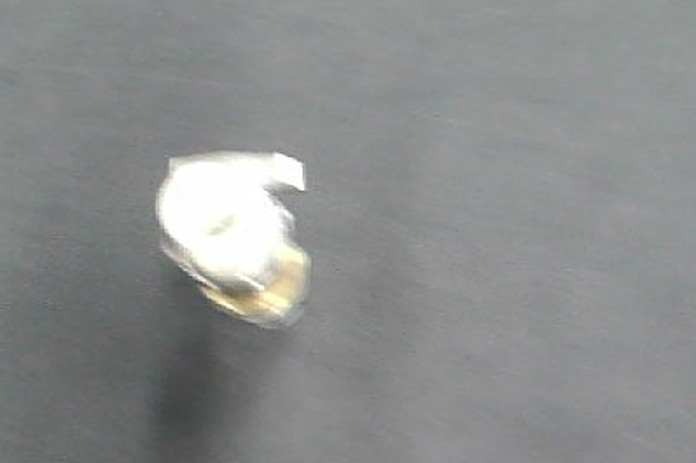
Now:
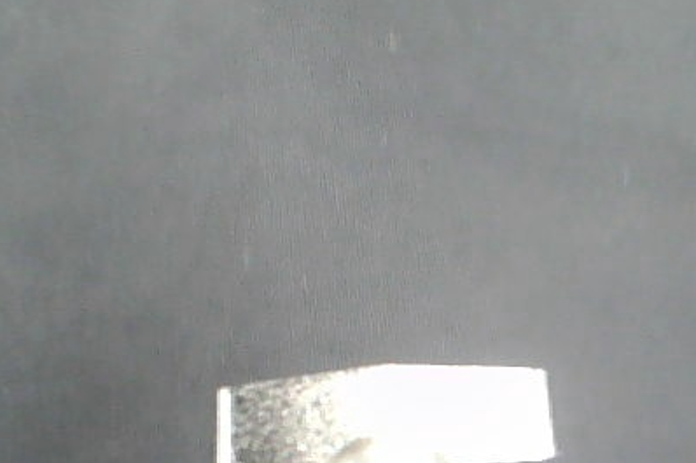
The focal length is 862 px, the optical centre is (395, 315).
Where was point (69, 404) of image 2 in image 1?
[218, 95]
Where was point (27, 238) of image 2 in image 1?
out of view
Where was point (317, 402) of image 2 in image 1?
moved
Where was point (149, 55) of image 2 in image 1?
out of view
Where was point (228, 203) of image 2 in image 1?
out of view
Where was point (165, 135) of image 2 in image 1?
out of view
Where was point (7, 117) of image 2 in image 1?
out of view
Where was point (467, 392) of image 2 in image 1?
moved
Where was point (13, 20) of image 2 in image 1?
out of view
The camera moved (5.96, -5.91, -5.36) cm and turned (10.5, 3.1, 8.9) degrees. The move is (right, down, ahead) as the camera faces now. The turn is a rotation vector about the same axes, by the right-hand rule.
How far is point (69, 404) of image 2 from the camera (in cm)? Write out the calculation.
Same point in image 1: (218, 95)
Lens distortion: small
Without the rotation = (218, 95) rotated by (-10.5, -3.1, -8.9) degrees = (155, 288)
Disparity in y = 288 - 404 = -116 px
Pixels from centre = 288 - 315 = -27 px
Depth = (focal length · move down - pixels from centre · move ahead) / disparity = (862 · (-5.91) - (-27) · (-5.36)) / (-116) = (-5094.42 - 144.72) / (-116) = -5239.14 / (-116) = 45.2 cm
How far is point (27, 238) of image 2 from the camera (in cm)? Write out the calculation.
Same point in image 1: out of view, so can't triangulate
Depth ≈ 49.9 cm
